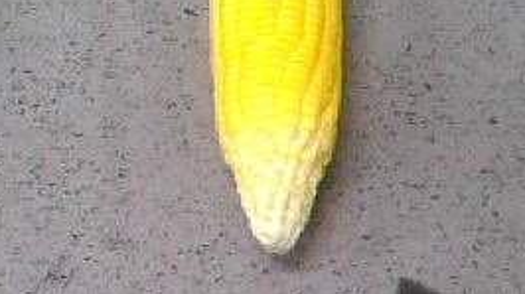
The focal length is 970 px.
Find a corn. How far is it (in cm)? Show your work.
Location: (277, 8)
Endpoints: (211, 51), (339, 47)
Span in pixels = √((339 − 211)² + (51 − 47)²) = 128 px
True span ≈ 4.4 cm
Depth = focal length × true span / span in pixels = 970 × 4.4 / 128 = 33.3 cm
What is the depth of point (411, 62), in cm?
37.8
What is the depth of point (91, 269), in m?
0.320
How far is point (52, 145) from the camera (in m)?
0.355
